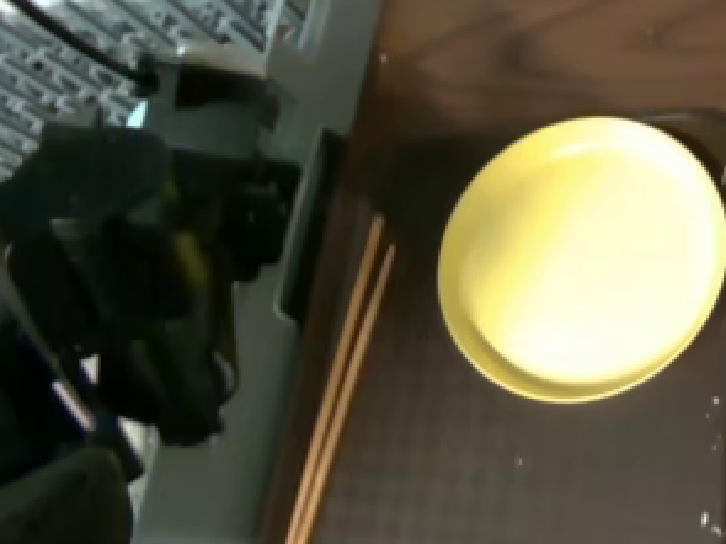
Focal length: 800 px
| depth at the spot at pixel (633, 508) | 17 inches |
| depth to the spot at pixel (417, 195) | 23 inches |
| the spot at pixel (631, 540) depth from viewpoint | 17 inches |
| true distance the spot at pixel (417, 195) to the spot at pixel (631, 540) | 11 inches |
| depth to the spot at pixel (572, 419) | 18 inches |
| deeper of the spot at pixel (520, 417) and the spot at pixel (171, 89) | The spot at pixel (520, 417) |
